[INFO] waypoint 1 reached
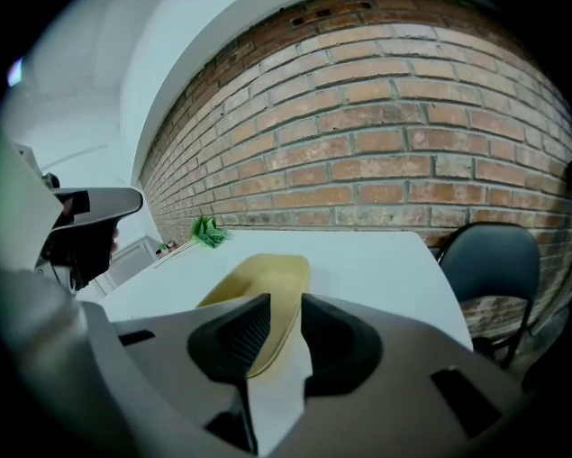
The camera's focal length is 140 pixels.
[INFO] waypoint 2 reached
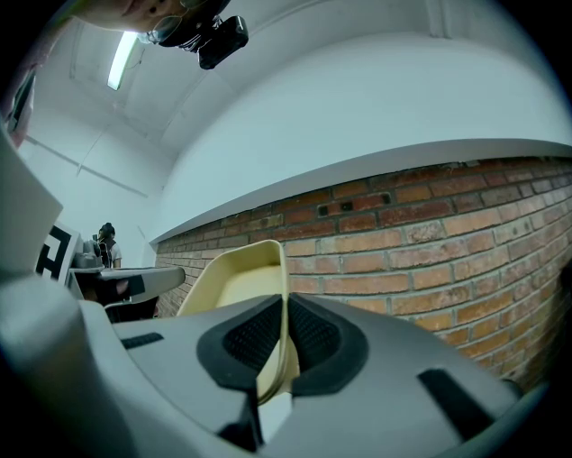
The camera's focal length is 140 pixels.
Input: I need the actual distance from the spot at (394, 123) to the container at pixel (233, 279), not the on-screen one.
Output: ~48.0 cm.
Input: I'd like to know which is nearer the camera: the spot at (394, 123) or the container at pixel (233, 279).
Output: The container at pixel (233, 279).
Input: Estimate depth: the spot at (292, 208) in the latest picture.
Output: ~49.1 cm.
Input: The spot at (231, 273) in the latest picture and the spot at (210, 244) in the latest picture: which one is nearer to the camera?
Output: The spot at (231, 273) in the latest picture.
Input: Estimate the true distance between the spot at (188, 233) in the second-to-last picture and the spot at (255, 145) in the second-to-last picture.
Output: ~84.5 cm.
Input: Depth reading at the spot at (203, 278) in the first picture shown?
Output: ~28.0 cm.
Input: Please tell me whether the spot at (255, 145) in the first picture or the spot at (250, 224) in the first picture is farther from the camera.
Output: The spot at (250, 224) in the first picture.
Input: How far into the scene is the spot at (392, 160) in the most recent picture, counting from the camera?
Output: ~25.7 cm.
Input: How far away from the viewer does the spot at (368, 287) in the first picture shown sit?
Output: ~18.1 cm.
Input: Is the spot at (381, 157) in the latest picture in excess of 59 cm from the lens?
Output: No.
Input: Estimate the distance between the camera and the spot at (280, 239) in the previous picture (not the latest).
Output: ~39.1 cm.
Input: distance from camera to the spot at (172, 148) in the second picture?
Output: ~185.6 cm.
